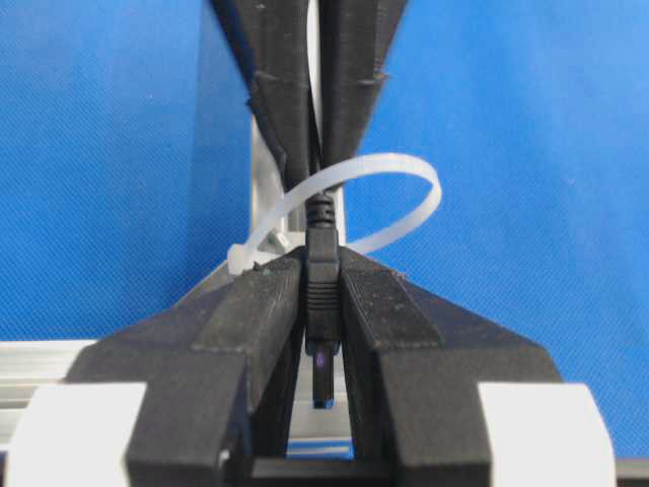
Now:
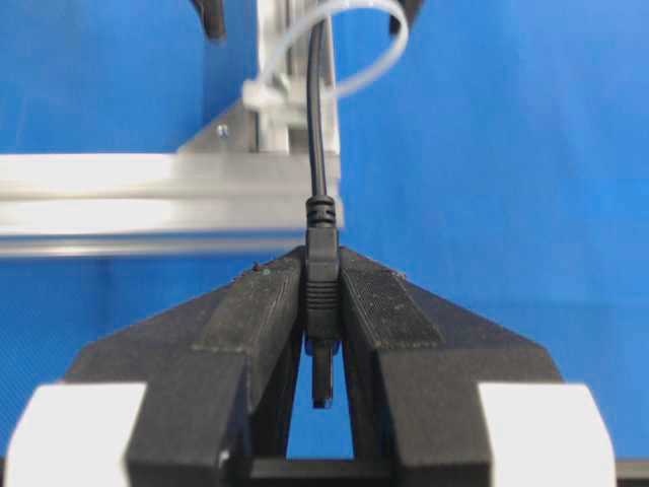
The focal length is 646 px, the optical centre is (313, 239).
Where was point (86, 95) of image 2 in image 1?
[46, 243]
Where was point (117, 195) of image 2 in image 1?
hidden
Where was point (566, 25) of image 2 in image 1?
[624, 143]
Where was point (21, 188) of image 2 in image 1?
out of view
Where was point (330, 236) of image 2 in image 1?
moved
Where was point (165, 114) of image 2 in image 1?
[140, 265]
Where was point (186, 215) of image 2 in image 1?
hidden
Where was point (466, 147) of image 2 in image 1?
[511, 303]
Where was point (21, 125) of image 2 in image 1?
out of view
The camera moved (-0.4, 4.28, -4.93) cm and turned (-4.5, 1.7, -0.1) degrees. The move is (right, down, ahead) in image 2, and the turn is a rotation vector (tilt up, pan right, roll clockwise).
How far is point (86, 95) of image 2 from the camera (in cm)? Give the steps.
Same point in image 1: (46, 243)
Lens distortion: small
With the camera's turn undone = (46, 243) rotated by (4.5, -1.7, 0.1) degrees = (23, 191)
Disparity in y = 191 − 95 = 96 px
Pixels from centre = 191 − 239 = -48 px
Depth = (focal length × move down − pixels from centre × move ahead) / disparity = (646 × 4.28 − (-48) × (-4.93)) / 96 = (2764.88 − 236.64) / 96 = 2528.24 / 96 = 26.3 cm
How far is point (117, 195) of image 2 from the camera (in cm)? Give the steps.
Same point in image 1: hidden, so can't triangulate
Depth ≈ 21.8 cm
